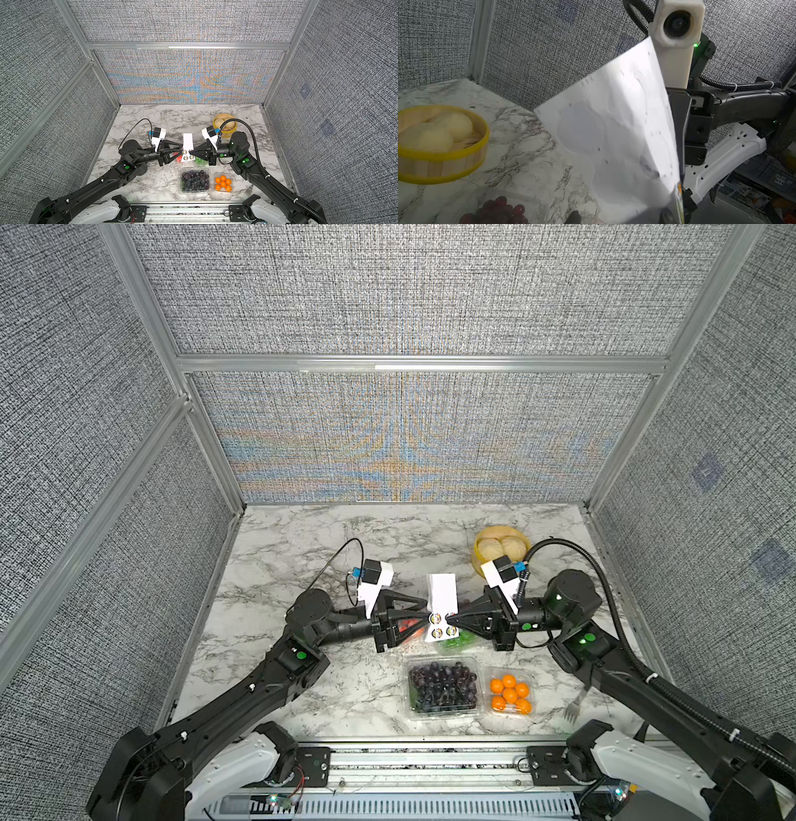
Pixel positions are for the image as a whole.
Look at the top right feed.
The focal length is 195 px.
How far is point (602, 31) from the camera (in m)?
0.65
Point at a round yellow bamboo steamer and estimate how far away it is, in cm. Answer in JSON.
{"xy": [433, 142], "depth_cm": 34.6}
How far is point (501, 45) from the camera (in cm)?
70.3
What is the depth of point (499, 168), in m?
0.44
